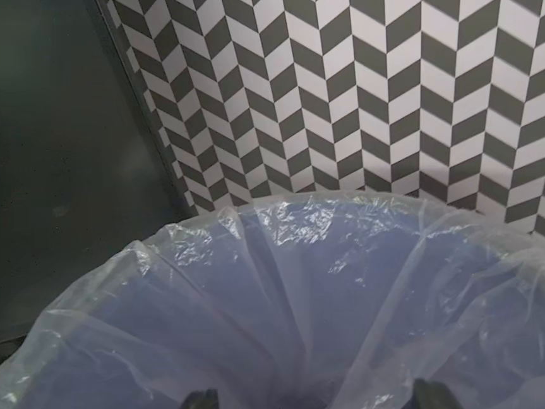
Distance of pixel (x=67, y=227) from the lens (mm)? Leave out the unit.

263

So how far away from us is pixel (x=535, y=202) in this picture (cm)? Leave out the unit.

36.6

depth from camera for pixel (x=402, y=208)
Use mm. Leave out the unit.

218

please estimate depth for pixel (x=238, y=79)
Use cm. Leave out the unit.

36.9

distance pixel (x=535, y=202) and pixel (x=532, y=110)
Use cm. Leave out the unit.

9.0

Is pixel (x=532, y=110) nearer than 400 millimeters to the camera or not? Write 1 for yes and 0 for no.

1

